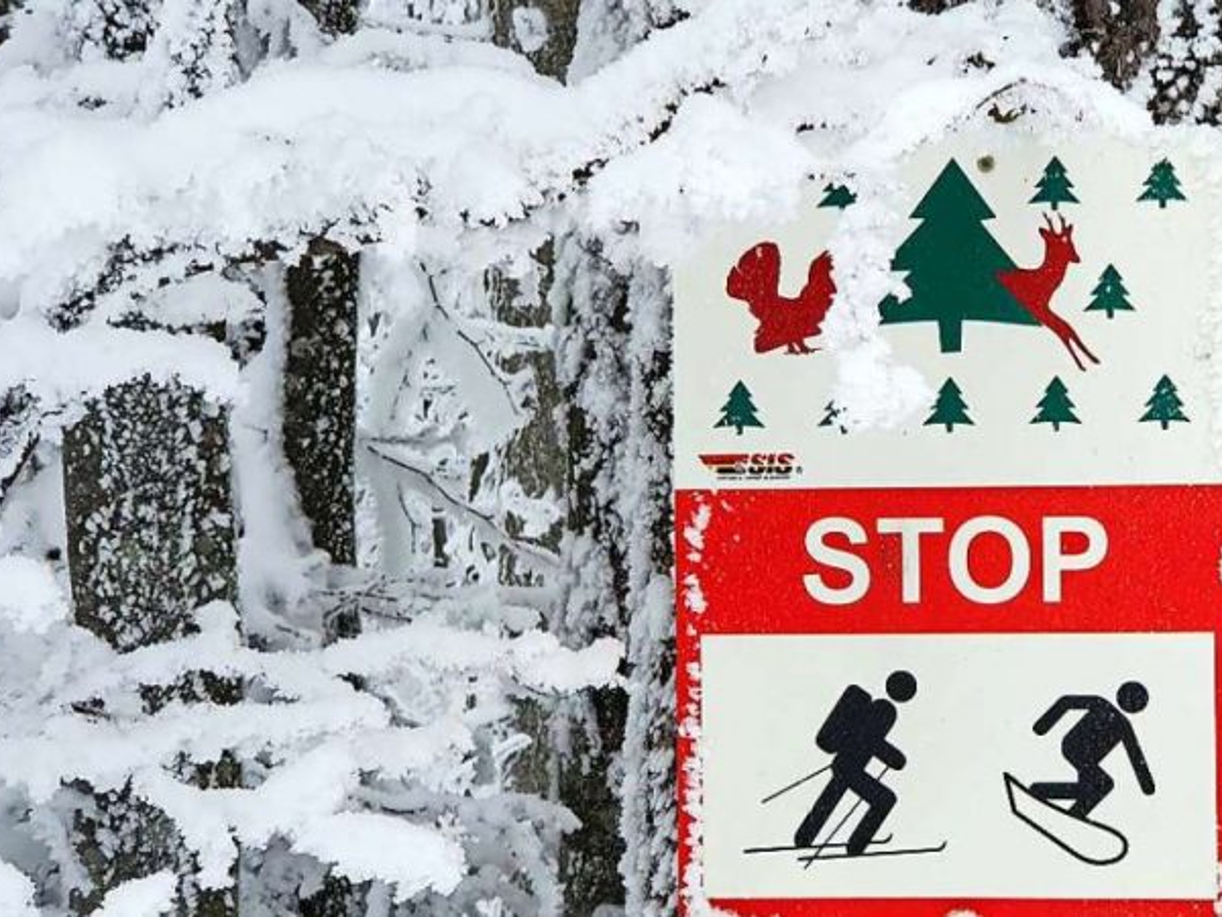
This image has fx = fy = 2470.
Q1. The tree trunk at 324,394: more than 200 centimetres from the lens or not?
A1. Yes.

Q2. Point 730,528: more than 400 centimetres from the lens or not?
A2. No.

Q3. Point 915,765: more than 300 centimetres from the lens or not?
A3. No.

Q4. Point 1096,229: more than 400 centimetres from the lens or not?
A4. No.

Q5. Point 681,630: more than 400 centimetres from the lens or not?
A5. No.

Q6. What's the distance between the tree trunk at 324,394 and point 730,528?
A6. 180.8 centimetres.

